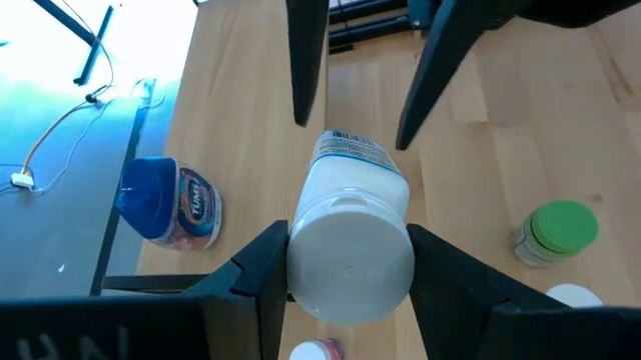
Q: Determine the physical width of the blue-capped bottle @ 167,201. [m] Answer in a sentence.
A: Side to side, the width of the blue-capped bottle @ 167,201 is about 0.086 m.
Q: As seen in the photo, which lies farther from the camera: the white bottle @ 351,251 or the blue-capped bottle @ 167,201? Answer in a sentence.
A: Depth comparison of the white bottle @ 351,251 and the blue-capped bottle @ 167,201: the farther is the blue-capped bottle.
